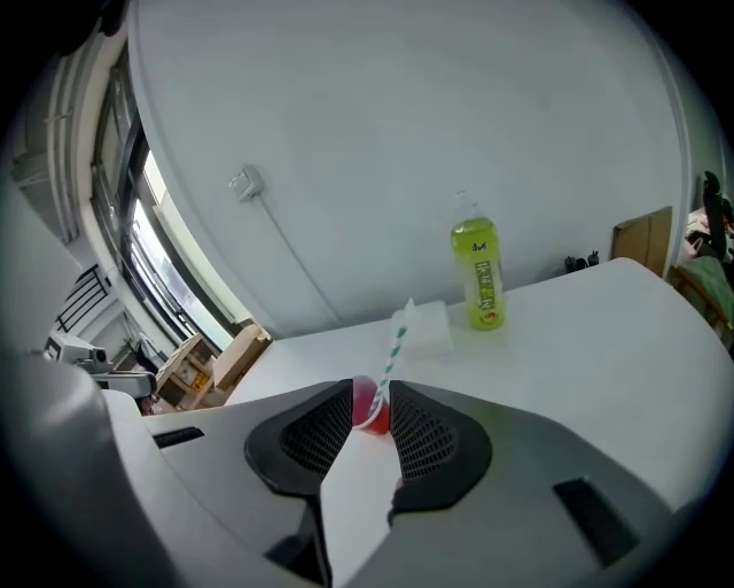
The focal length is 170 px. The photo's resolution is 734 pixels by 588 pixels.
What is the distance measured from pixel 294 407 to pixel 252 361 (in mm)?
701

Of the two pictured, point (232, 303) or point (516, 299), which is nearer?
point (516, 299)

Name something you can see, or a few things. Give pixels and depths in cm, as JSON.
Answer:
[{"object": "cup", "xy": [369, 410], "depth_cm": 17.7}]

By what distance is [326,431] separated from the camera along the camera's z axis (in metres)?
0.074

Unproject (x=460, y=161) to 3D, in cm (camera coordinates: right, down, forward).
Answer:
(19.9, -28.9, 29.4)

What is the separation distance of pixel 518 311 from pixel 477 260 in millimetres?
152

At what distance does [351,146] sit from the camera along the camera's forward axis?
0.314 metres

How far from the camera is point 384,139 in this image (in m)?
0.297

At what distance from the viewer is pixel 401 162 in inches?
12.61

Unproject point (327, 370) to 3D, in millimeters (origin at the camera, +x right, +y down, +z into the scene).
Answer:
(-93, 171, 368)

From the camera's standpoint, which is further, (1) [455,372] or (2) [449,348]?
(2) [449,348]

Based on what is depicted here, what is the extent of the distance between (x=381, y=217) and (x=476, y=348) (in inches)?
13.50

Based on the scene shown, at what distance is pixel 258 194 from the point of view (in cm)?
39.9

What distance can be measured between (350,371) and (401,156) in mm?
470

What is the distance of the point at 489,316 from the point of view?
235 mm

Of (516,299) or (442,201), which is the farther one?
(442,201)

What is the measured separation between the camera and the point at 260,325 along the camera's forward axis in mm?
660

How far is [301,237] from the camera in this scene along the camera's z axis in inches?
17.98
